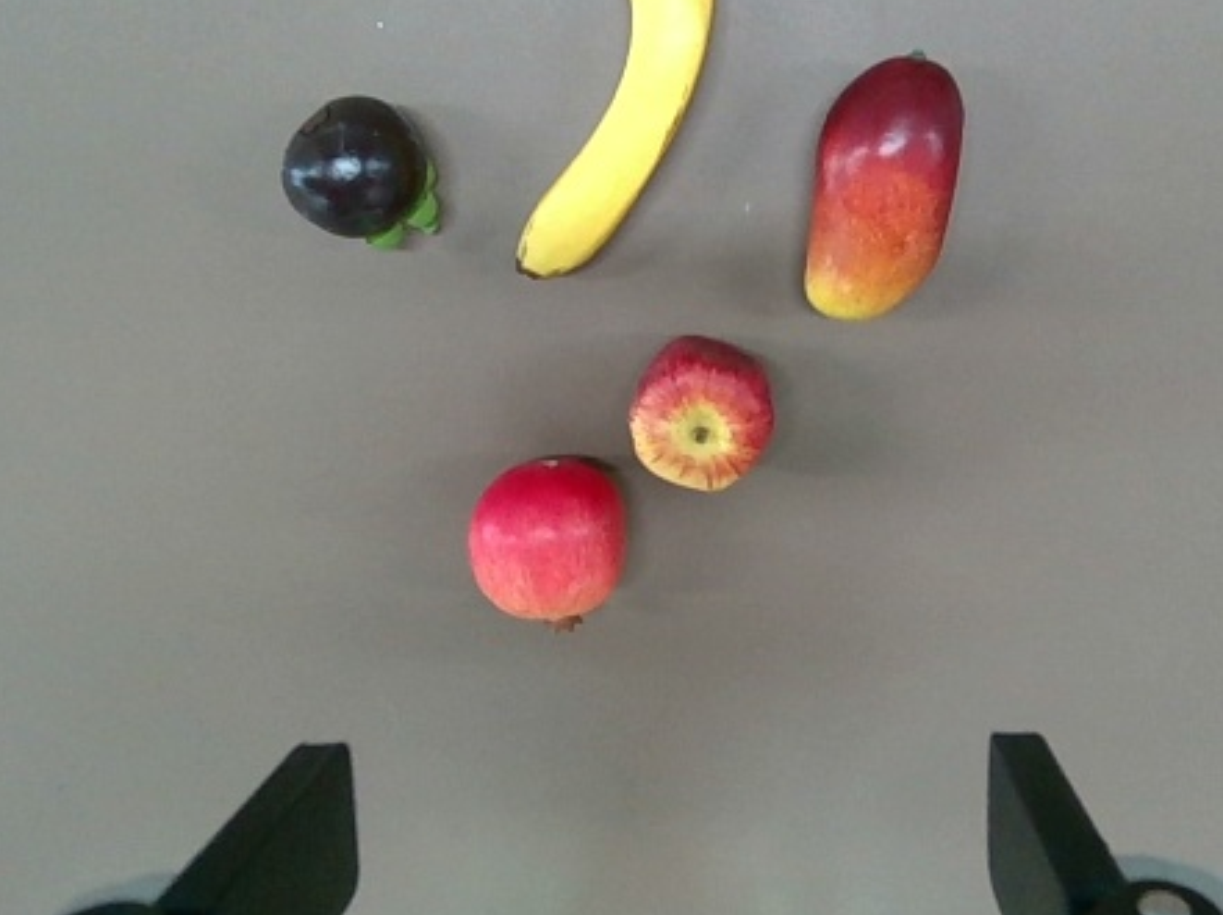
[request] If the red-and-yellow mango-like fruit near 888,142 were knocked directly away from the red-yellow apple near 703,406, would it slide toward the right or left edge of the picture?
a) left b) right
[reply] b) right
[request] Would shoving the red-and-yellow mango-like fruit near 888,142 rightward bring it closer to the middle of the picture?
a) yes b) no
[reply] b) no
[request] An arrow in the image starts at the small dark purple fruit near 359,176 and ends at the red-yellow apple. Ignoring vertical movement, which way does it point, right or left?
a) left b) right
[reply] b) right
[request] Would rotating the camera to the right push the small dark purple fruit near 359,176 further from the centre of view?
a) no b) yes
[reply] b) yes
